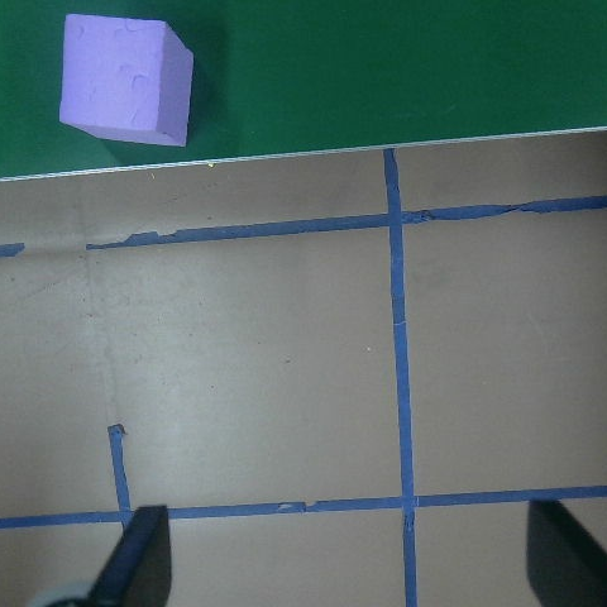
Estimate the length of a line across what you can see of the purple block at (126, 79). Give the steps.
True size ≈ 7.6 cm
Endpoints: (63, 75), (191, 85)
Apparent size = √((191 - 63)² + (85 - 75)²) = 128 px
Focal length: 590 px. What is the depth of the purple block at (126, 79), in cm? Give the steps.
Distance from the camera = focal length × true size / apparent size = 590 × 7.6 / 128 = 35.0 cm
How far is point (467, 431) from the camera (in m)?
0.492
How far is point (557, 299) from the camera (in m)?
0.471
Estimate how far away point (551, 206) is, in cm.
45.9
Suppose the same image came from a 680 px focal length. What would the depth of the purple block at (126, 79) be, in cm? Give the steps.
Distance from the camera = focal length × true size / apparent size = 680 × 7.6 / 128 = 40.4 cm
